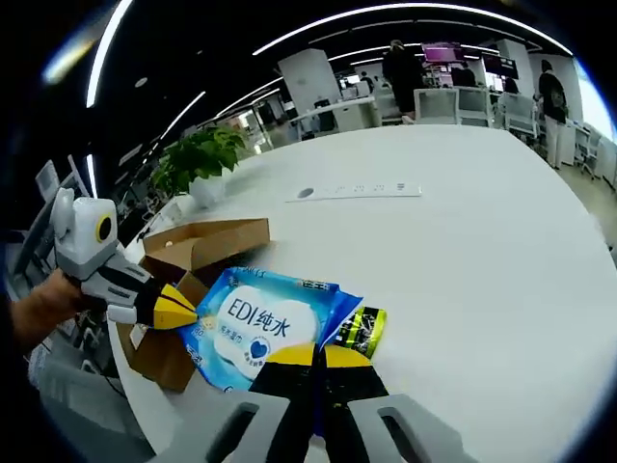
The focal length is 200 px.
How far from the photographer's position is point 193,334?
16.3cm

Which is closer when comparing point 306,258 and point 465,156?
point 306,258

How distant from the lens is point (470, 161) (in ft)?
1.16

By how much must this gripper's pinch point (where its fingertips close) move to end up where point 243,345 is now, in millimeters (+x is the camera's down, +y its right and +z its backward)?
(21, -69, -11)

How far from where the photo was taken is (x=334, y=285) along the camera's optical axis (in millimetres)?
137

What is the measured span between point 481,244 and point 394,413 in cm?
25.4

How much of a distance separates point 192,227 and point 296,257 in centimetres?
34.5

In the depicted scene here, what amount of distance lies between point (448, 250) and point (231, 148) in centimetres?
68.8

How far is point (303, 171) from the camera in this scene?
1.921 feet

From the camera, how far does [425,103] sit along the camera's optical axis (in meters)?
1.23

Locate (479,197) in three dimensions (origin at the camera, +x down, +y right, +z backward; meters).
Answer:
(-0.087, 0.279, -0.263)

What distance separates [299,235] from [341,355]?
10.53 inches

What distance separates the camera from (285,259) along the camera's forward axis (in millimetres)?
310

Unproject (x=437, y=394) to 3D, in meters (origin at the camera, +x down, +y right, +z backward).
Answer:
(0.123, 0.101, -0.117)

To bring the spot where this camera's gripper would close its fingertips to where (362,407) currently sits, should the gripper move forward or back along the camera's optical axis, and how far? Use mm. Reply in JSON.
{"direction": "back", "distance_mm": 77}

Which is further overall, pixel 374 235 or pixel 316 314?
pixel 374 235

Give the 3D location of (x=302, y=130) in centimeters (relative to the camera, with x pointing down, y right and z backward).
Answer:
(-274.9, -36.8, -421.7)

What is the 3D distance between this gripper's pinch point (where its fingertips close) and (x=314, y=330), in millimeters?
13

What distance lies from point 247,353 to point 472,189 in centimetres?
41.2

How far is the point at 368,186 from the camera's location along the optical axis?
39.3 centimetres

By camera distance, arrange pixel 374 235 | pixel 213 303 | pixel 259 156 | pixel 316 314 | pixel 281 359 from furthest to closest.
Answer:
pixel 259 156 > pixel 374 235 > pixel 213 303 > pixel 316 314 > pixel 281 359

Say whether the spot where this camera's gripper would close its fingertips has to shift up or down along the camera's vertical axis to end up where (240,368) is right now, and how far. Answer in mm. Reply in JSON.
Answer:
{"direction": "down", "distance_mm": 36}

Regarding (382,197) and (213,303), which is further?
(382,197)

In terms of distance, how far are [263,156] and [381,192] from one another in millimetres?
865

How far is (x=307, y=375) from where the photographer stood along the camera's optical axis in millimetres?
74

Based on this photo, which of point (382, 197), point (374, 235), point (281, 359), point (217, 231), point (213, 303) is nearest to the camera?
point (281, 359)

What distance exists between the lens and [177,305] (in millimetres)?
161
